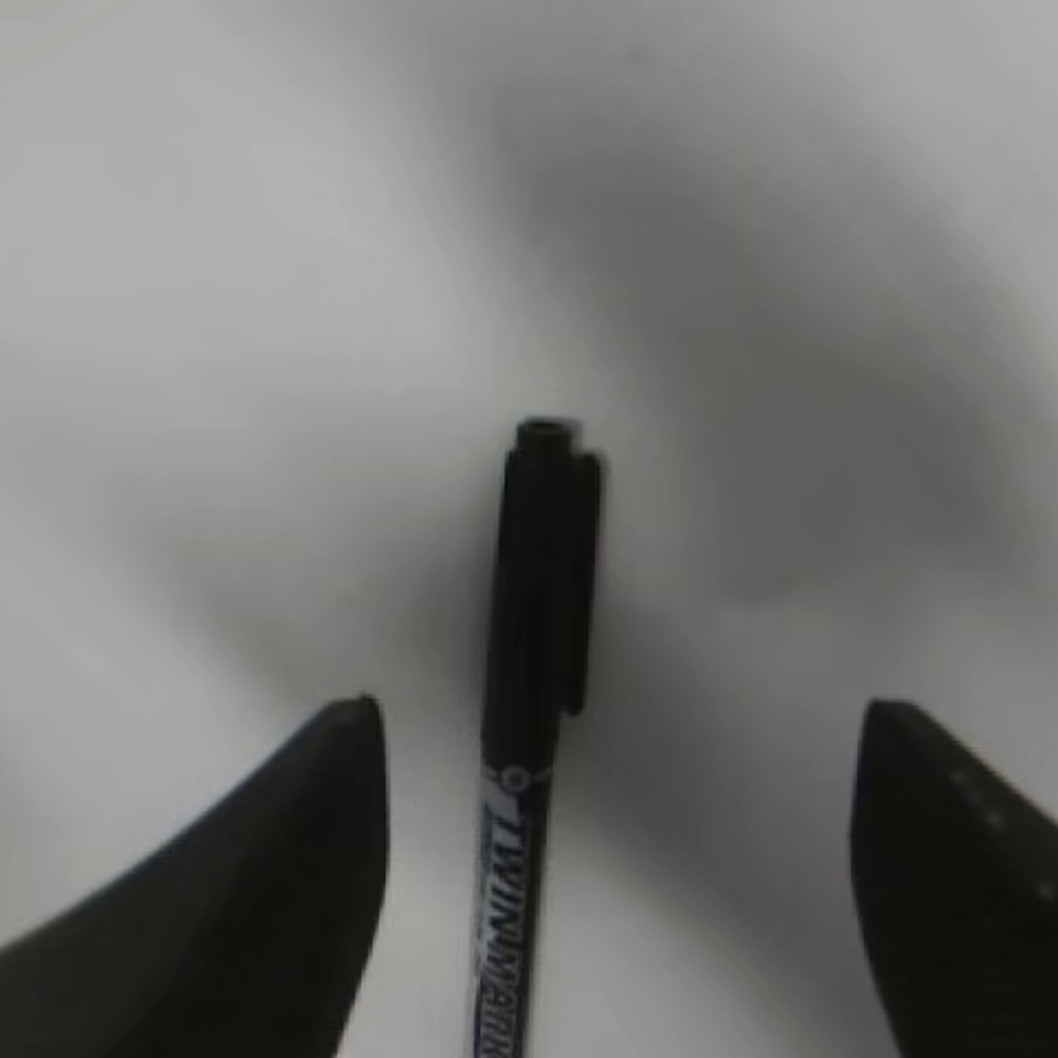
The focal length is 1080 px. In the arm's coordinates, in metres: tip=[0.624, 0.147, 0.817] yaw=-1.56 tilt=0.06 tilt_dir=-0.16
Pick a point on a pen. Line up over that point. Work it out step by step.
Pen: pixel (554, 483)
Going straight down, the gripper lands at: (613, 650)
Gap right in the picture ≈ -0.009 m
Gap up in the picture ≈ 0.028 m
Picture right, in the arm's axes = (cos(yaw), sin(yaw)) = (cos(-1.56), sin(-1.56)) = (0.011, -1.000)
Picture up, in the arm's axes = (-sin(yaw), cos(yaw)) = (1.000, 0.011)
Move = gap right × picture right + gap up × picture up = -0.009 × (0.011, -1.000) + 0.028 × (1.000, 0.011) = (0.028, 0.009) m
New position = tip + move = (0.624, 0.147) + (0.028, 0.009) = (0.652, 0.156) m
Distance to move = √(0.028² + 0.009²) = 0.029 m
Lined up already (within 0.02 m)? 0.029 ≥ 0.02, so no
